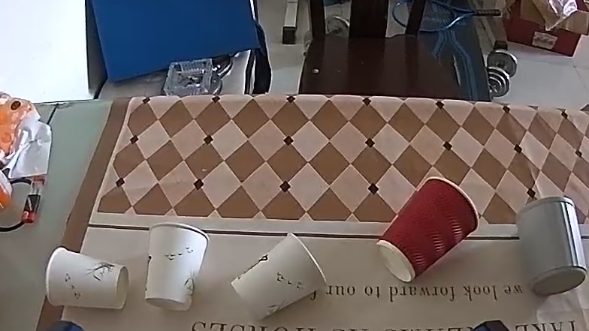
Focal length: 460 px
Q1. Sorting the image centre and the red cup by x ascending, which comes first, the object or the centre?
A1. The centre

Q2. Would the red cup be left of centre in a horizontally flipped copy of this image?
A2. Yes

